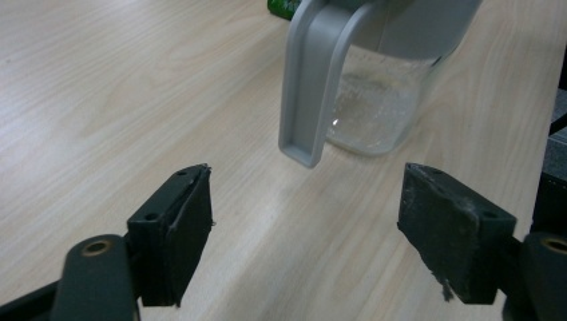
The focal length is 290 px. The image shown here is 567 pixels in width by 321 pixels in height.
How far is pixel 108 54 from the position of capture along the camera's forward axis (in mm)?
233

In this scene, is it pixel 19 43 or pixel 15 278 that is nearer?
pixel 15 278

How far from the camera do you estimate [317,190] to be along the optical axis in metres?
0.160

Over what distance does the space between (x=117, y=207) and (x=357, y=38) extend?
0.470 ft

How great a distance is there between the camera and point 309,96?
119 mm

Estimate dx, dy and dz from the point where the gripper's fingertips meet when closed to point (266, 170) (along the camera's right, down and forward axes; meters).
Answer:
(-0.019, -0.002, 0.054)

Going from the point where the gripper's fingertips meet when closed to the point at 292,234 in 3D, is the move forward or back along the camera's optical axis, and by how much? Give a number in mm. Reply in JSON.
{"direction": "forward", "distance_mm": 32}

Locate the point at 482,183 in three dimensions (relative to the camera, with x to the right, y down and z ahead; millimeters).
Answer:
(113, 13, 164)

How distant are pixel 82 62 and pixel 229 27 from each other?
12.2 centimetres

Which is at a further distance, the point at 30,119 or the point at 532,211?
the point at 30,119

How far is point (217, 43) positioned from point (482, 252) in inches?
9.39

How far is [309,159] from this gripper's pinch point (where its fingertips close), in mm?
25

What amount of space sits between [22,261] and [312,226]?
0.451ft

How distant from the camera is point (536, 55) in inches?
9.51

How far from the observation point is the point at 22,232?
14.3 centimetres

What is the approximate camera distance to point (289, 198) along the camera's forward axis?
0.515 feet

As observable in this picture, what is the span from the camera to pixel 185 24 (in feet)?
0.859

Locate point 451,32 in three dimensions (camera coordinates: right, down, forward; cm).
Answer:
(6.7, -5.1, 11.4)

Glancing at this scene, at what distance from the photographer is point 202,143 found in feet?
0.586

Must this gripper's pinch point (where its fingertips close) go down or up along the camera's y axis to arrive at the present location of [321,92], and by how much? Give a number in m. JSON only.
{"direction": "up", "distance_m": 0.034}

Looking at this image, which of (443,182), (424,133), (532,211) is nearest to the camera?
(443,182)

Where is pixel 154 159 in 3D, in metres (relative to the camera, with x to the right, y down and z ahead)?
(-0.076, -0.001, 0.171)

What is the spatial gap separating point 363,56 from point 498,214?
0.089 metres

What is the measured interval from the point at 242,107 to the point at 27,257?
138mm

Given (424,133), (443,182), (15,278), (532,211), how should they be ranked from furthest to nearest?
(424,133) > (532,211) > (15,278) > (443,182)

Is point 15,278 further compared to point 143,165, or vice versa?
point 143,165

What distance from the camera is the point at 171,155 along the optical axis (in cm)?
17.3
